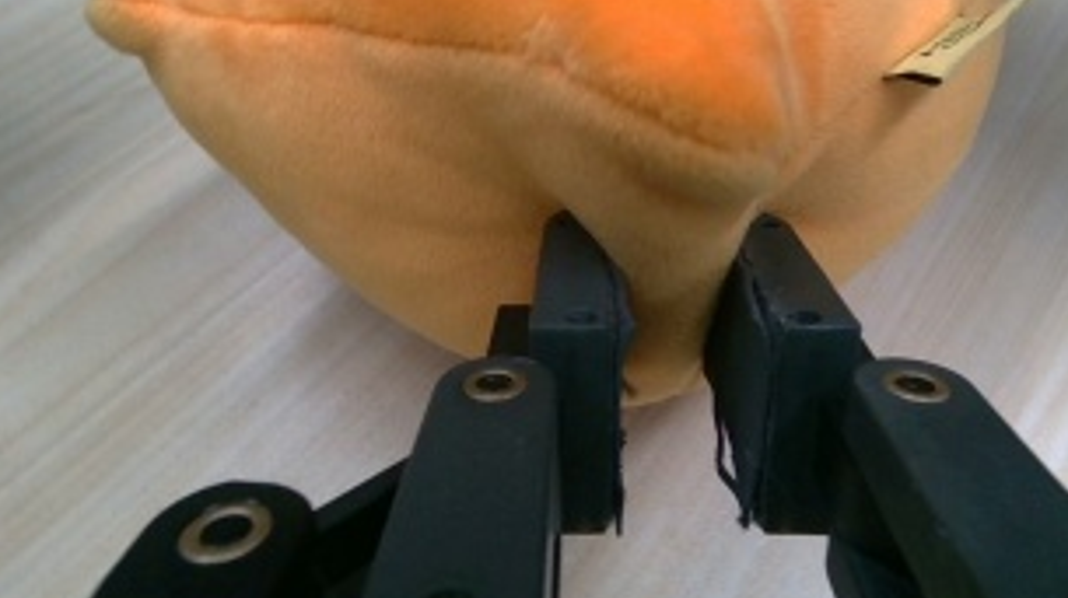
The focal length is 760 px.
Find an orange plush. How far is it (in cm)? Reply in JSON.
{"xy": [491, 19], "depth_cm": 9.1}
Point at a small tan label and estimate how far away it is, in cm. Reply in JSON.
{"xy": [926, 68], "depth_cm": 10.0}
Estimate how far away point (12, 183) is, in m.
0.178
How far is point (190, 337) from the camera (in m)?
0.157
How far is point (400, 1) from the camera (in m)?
0.088
